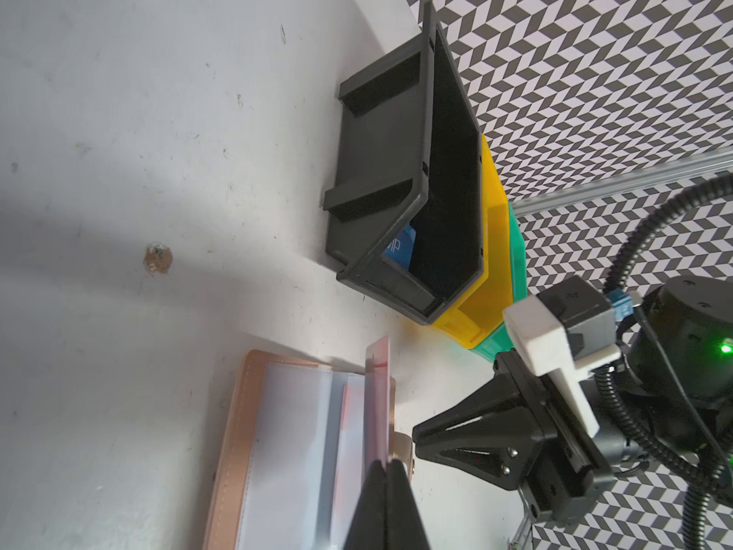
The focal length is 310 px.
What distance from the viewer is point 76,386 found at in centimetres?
10.5

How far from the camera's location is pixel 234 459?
145 millimetres

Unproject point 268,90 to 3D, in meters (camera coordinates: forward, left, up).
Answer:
(0.194, 0.060, 0.105)

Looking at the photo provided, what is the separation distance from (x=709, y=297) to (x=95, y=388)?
327mm

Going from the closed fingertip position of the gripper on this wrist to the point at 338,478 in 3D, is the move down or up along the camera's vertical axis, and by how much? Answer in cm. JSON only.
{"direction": "down", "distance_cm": 7.4}

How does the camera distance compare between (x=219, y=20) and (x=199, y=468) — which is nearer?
(x=199, y=468)

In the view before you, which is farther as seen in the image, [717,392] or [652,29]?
[652,29]

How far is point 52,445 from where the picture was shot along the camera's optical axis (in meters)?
0.098

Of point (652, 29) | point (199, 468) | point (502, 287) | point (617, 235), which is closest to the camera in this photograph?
point (199, 468)

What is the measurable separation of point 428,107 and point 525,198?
0.784 m

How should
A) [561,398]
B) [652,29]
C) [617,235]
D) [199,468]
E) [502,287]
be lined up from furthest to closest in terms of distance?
[617,235] > [652,29] > [502,287] > [561,398] > [199,468]

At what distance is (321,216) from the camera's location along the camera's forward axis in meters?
0.221

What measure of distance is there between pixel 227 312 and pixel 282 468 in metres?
0.088

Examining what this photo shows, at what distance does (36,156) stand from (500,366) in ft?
0.897

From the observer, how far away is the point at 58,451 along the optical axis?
0.099 m

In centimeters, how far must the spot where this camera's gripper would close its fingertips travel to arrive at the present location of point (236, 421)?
8.6

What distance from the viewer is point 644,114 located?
0.599 m

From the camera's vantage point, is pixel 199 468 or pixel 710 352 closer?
pixel 199 468

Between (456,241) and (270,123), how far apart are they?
0.175 m

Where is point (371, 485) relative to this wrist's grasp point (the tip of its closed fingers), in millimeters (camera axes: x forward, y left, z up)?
(-15, -1, 5)

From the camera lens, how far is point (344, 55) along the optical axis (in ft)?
0.886

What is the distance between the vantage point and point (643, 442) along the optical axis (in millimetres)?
193

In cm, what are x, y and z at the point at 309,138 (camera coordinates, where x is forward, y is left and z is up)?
(22.1, 3.9, 8.9)

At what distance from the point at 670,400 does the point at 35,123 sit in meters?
0.347

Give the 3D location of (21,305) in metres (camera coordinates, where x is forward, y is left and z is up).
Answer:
(0.097, 0.109, -0.009)

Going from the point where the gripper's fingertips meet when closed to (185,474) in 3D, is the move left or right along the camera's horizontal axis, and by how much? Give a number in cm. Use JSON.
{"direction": "left", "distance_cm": 7.9}

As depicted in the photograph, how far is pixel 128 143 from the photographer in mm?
128
